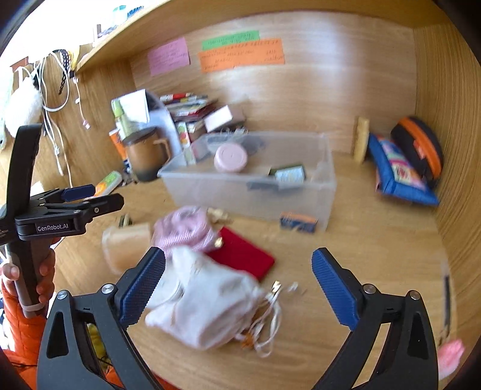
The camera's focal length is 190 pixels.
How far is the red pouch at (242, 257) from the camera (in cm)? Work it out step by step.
Actual size ≈ 6.2 cm
Edges: (222, 245), (268, 273)
Size in pixels = √((268 - 222)² + (273 - 245)²) = 54 px
Depth = focal length × actual size / size in pixels = 190 × 6.2 / 54 = 21.8 cm
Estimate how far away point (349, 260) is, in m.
0.189
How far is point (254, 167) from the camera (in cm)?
38.6
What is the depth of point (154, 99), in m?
0.323
